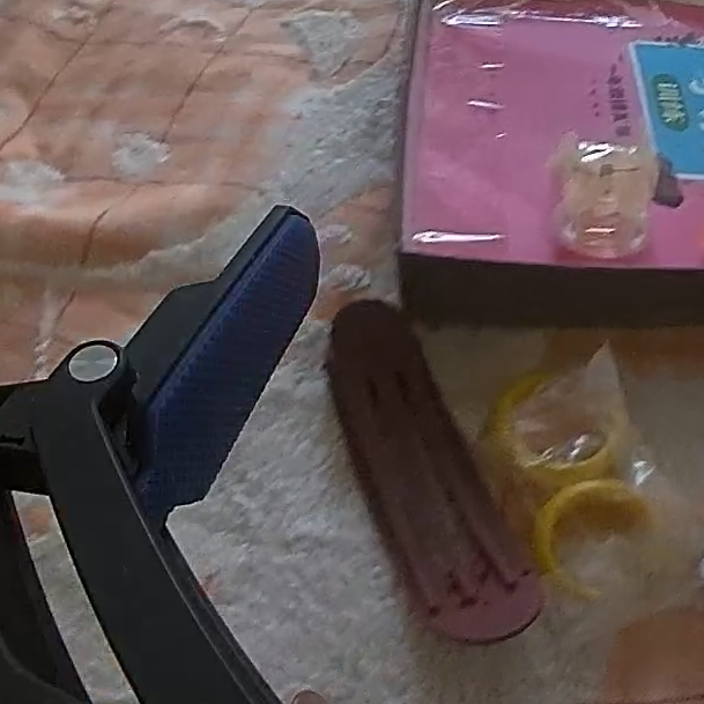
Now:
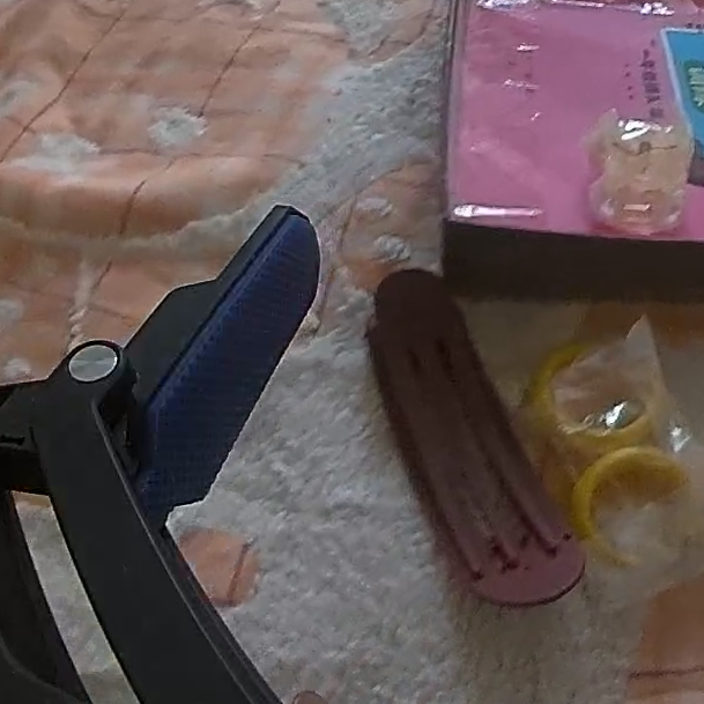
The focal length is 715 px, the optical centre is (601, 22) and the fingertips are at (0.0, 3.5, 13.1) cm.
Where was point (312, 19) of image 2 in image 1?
[275, 40]
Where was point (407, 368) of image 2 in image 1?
[366, 399]
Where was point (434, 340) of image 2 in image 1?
[392, 371]
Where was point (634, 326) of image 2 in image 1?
[596, 354]
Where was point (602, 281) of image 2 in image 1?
[565, 308]
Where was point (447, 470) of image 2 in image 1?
[405, 503]
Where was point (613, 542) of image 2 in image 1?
[575, 576]
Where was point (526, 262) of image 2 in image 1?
[487, 290]
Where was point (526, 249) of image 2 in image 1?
[487, 276]
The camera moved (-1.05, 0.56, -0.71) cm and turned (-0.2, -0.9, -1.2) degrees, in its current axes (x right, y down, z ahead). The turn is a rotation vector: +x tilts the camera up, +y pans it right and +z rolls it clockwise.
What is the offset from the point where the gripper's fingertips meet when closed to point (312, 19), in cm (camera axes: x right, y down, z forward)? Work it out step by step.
Match in image 1: (275, 40)
Lens distortion: too large to triangulate
Depth by eye ≈ 31.1 cm
Right of the camera ≈ -13.3 cm
Down from the camera ≈ -0.2 cm
From the fingertips = (right, down, depth) - fingertips = (-13.3, -0.2, 31.1) - (0.0, 3.5, 13.1) = (-13.3, -3.7, 18.0) cm
Between the fingers? no
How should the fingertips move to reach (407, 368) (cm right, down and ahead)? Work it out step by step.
Match in image 1: (366, 399)
Lens distortion: too large to triangulate
Depth by eye ≈ 17.8 cm
Right of the camera ≈ -5.4 cm
Down from the camera ≈ 9.7 cm
From the fingertips = (right, down, depth) - fingertips = (-5.4, 9.7, 17.8) - (0.0, 3.5, 13.1) = (-5.4, 6.2, 4.7) cm
Between the fingers? no
